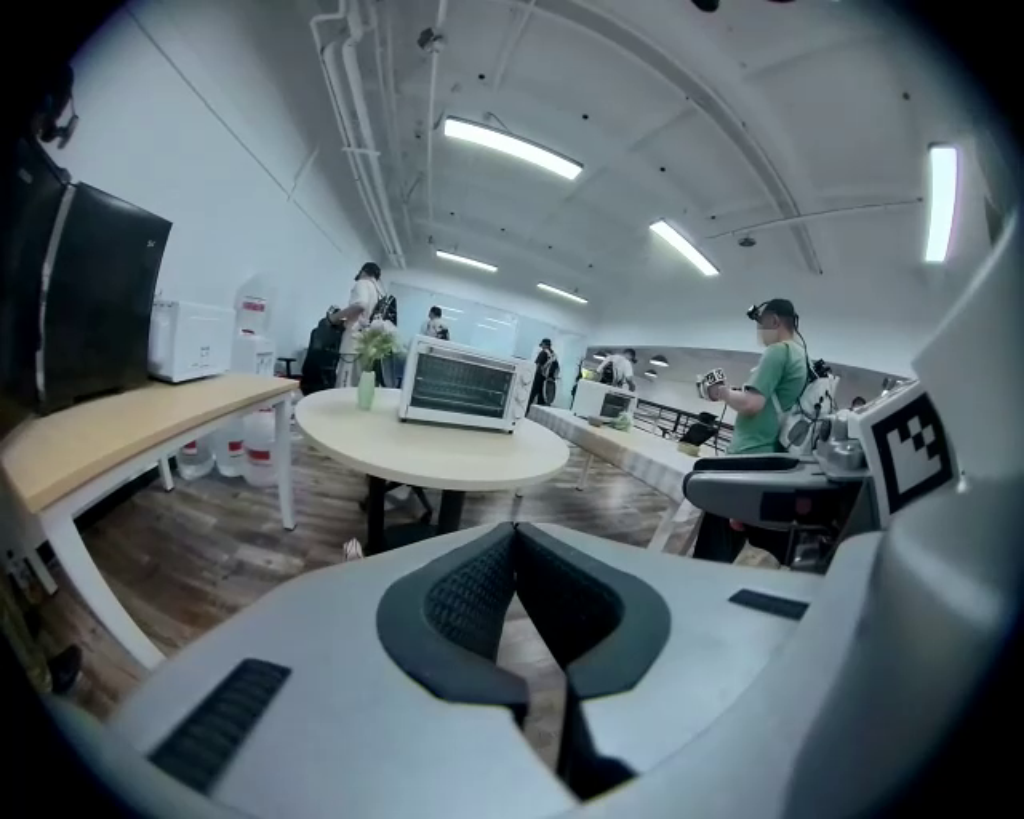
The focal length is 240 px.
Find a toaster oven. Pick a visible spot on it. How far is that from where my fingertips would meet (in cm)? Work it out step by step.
Where the fingertips would meet: at (532, 518), depth ≈ 11.0 cm
Toaster oven: at (466, 386), depth ≈ 82.4 cm
Forward = object depth − fingertip depth = 82.4 − 11.0 = 71.4 cm
Right of the fingertips ≈ -17.9 cm
Down from the fingertips ≈ -12.5 cm
Total distance = √(forward² + right² + down²) = √(71.4² + (-17.9)² + (-12.5)²) = 74.7 cm
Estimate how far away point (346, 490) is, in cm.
150.6
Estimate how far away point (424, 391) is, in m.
0.769
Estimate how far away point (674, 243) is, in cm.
240.6
